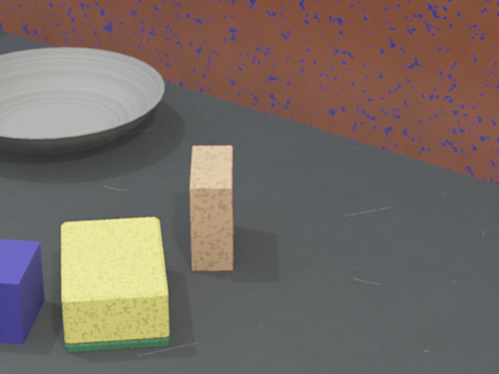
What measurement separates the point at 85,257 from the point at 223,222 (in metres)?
0.10

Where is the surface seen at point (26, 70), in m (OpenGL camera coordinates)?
(-0.194, 0.101, -1.329)

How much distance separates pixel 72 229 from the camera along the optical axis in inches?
40.90

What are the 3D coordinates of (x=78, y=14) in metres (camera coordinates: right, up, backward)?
(-0.179, 0.181, -1.598)

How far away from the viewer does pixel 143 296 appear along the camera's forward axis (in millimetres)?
964

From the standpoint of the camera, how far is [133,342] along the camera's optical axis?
979 millimetres

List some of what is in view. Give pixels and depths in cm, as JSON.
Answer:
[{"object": "sponge", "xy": [114, 285], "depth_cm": 97.3}]

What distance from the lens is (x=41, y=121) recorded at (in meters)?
1.28

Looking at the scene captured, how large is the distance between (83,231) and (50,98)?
0.31 metres

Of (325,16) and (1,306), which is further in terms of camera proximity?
(325,16)

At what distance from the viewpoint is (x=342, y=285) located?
41.34 inches

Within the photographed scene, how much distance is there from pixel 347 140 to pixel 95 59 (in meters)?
0.24

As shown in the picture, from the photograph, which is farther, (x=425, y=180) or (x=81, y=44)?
(x=81, y=44)

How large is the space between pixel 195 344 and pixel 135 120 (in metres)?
0.28

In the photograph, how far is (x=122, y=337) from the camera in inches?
38.43

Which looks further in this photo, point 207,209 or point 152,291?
point 207,209

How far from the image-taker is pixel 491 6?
4.208 feet

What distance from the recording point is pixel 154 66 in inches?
61.29
